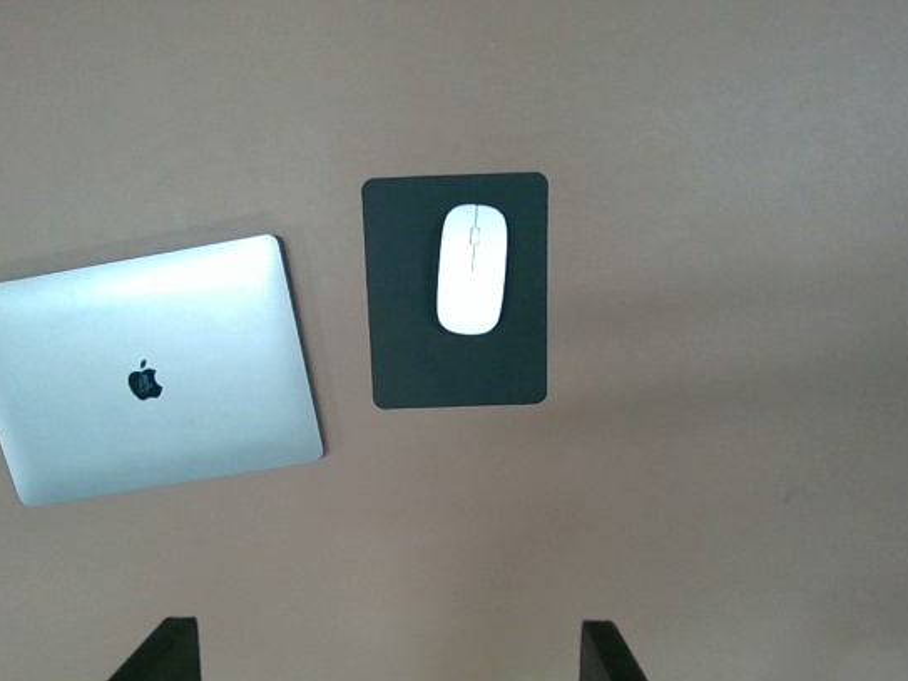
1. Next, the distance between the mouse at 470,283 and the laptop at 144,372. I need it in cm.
31.2 cm
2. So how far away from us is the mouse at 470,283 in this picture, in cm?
56.9 cm
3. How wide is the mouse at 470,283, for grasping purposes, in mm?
59 mm
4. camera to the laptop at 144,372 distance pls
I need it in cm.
60.1 cm
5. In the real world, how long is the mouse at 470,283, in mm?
111 mm
